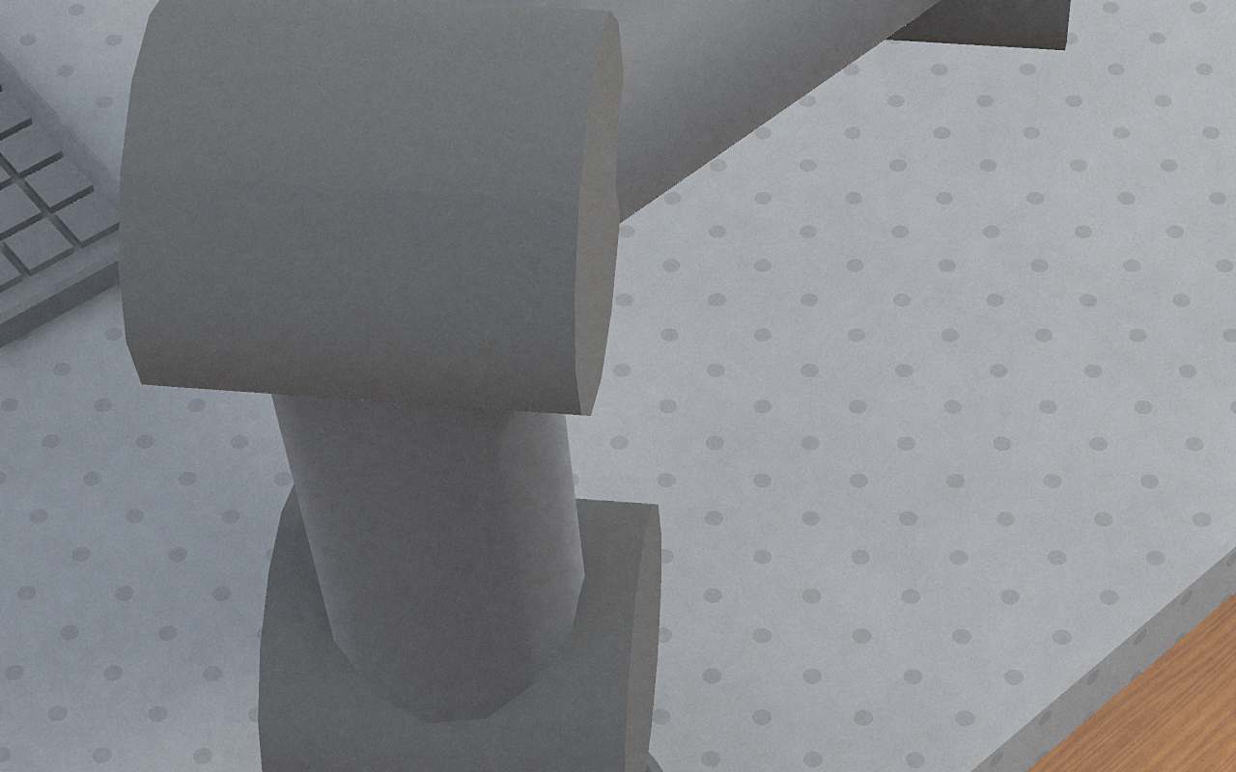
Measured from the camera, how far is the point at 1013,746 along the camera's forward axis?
3.593ft

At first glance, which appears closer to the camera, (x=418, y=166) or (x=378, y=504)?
(x=418, y=166)

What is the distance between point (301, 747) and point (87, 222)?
31.9 centimetres

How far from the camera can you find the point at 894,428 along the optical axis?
116.2cm

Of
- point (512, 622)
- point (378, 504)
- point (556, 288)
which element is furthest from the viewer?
point (512, 622)

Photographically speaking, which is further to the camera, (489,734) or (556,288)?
(489,734)

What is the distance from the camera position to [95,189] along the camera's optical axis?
1.217m

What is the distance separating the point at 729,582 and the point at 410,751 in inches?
8.56

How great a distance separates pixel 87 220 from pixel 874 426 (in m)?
0.257

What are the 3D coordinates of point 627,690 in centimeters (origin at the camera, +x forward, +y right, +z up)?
(91.6, 0.2, -7.3)

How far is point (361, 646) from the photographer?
900 mm

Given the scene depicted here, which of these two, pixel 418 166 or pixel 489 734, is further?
pixel 489 734

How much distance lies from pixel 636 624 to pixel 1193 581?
256 millimetres

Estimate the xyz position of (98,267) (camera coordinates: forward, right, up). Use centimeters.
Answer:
(119.7, -16.3, 3.7)

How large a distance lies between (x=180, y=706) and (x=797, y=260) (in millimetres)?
250

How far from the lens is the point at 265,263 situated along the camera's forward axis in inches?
29.21

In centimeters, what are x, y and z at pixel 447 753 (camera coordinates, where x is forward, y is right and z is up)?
(92.7, -4.1, -8.9)

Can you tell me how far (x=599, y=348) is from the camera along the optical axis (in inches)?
31.13

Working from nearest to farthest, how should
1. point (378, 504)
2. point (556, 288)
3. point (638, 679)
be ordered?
point (556, 288)
point (378, 504)
point (638, 679)

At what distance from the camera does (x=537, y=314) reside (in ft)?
2.429

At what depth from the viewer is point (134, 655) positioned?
1115 millimetres

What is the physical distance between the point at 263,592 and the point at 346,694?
0.209m

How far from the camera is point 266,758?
935mm
